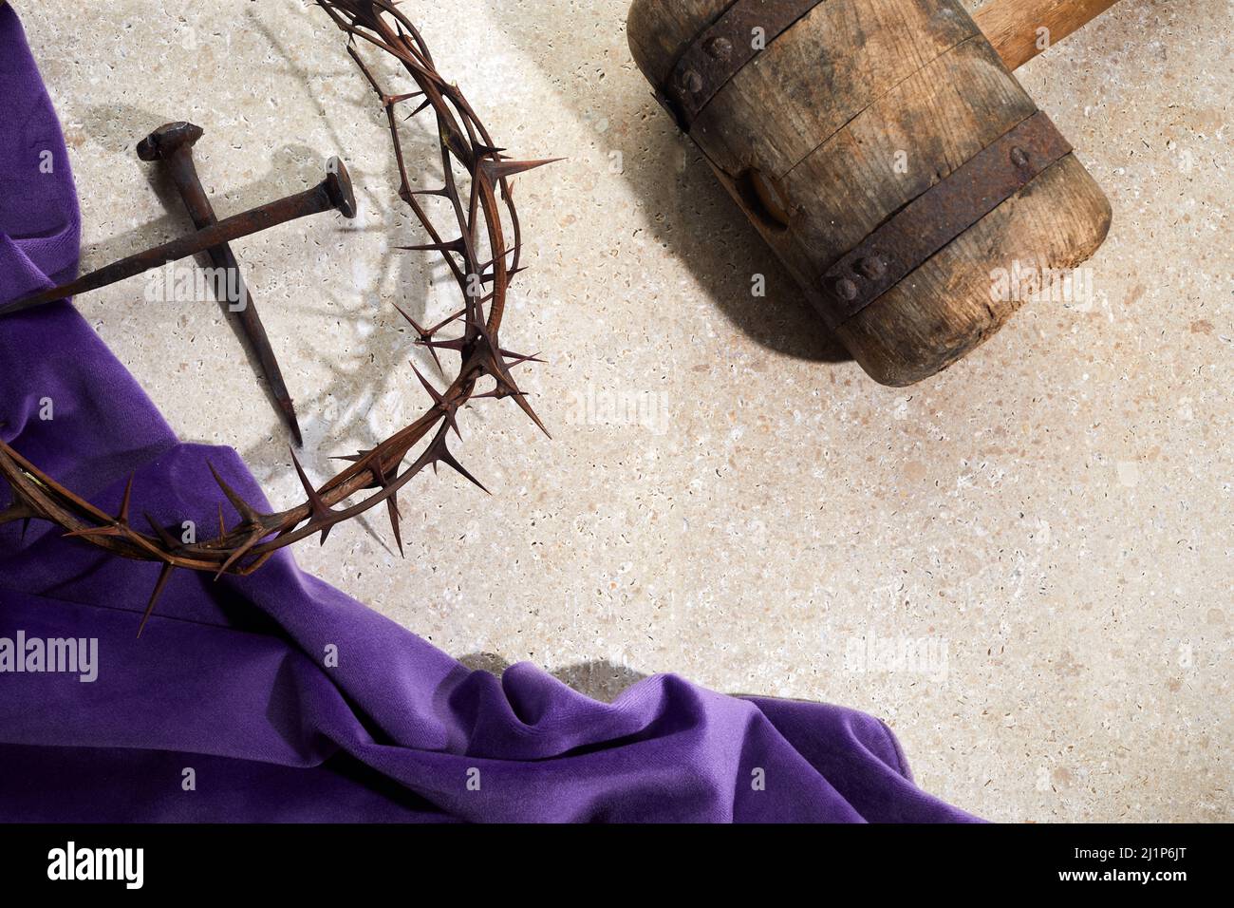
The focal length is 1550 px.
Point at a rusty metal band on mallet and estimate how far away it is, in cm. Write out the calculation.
Position in the image: (941, 217)
Endpoints: (825, 307), (1056, 128)
Size in the image = sqrt((1056 - 825)^2 + (307 - 128)^2) = 292 px
Real size ≈ 10.0 cm
Distance = focal length * real size / size in the image = 1550 * 10.0 / 292 = 53.1 cm
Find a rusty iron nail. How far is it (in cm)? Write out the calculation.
Position in the image: (221, 255)
Endpoints: (161, 127), (303, 446)
Size in the image = sqrt((303 - 161)^2 + (446 - 127)^2) = 349 px
Real size ≈ 12.5 cm
Distance = focal length * real size / size in the image = 1550 * 12.5 / 349 = 55.5 cm
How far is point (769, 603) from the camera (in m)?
0.605
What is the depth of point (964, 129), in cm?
52.7
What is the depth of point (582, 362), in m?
0.600
